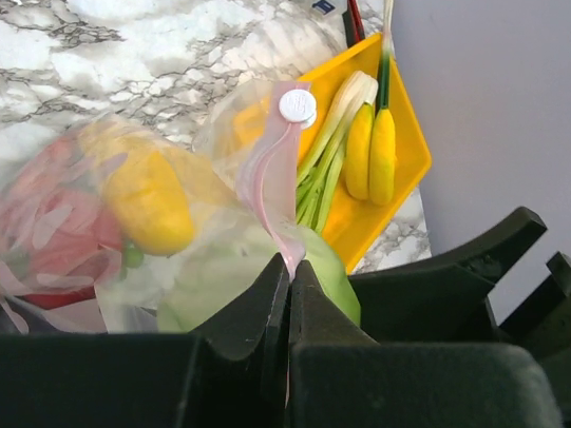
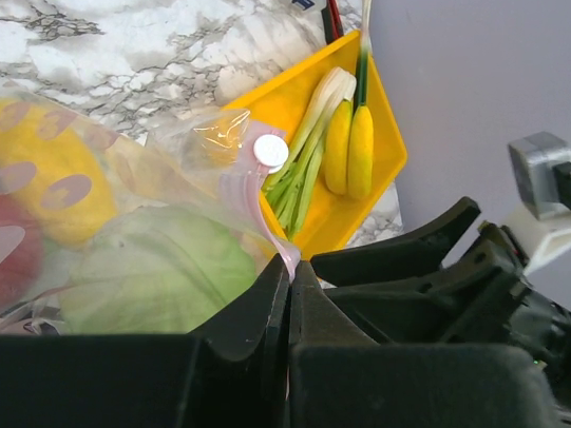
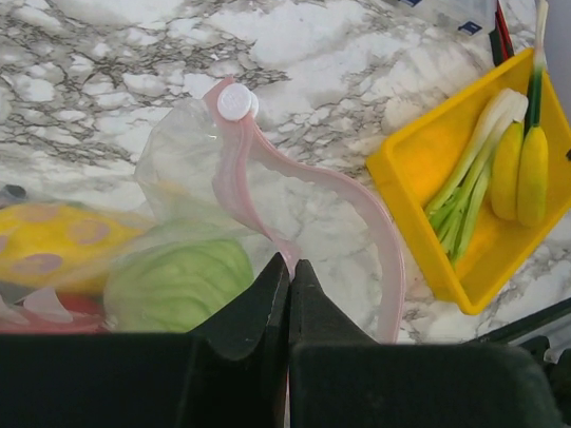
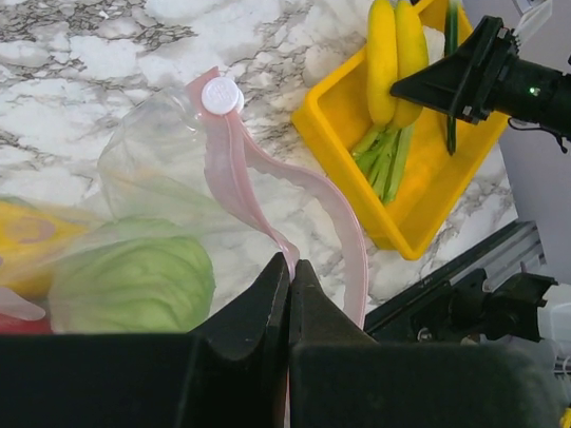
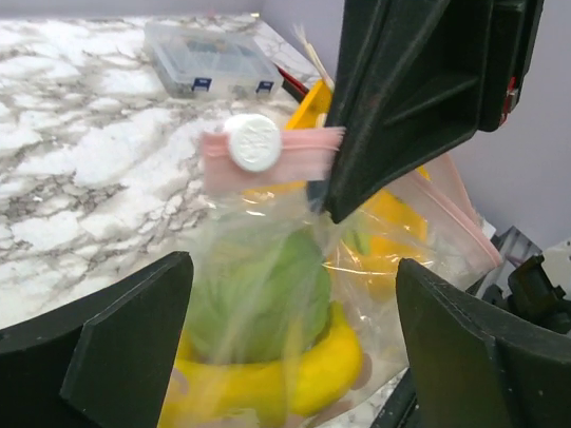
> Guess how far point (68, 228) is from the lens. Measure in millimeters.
426
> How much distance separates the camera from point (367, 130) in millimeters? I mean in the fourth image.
570
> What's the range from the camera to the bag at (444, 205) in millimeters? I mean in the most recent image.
197
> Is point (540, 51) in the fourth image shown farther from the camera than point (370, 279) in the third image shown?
yes
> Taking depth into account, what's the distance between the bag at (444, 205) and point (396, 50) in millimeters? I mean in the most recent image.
91
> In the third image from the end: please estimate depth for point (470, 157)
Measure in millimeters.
582
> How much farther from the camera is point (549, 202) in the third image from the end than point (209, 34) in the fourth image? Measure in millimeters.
182
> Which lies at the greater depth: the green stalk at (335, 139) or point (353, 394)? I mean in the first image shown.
green stalk at (335, 139)
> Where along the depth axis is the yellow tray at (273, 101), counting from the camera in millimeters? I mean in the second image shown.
593
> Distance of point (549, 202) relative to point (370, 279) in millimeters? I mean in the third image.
357
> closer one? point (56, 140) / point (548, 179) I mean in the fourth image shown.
point (56, 140)
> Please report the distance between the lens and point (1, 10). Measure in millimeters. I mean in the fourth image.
354
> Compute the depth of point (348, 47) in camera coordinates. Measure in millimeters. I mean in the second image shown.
655
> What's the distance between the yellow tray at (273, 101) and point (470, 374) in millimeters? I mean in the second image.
589
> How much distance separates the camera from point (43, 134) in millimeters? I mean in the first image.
370
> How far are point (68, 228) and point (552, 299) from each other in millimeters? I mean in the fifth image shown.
541
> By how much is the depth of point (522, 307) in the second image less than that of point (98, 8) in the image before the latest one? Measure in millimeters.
183
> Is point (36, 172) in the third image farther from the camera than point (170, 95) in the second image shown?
no
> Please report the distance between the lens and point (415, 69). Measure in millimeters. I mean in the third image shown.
585
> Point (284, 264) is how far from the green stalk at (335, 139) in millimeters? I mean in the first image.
487
